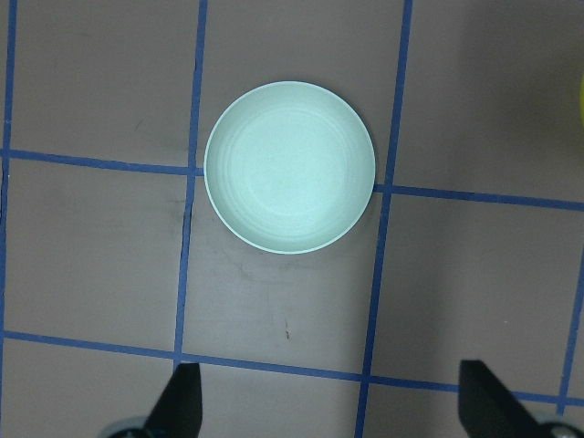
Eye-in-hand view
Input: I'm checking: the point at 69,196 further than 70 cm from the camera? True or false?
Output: false
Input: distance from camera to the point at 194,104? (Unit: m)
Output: It's roughly 0.520 m from the lens.
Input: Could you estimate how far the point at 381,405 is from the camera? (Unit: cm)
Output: Depth: 53.5 cm.
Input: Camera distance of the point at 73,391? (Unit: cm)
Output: Its depth is about 56.4 cm.
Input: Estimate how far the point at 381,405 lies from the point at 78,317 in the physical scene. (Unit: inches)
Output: About 16.1 in, straight-line.
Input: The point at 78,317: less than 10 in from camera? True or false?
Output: false
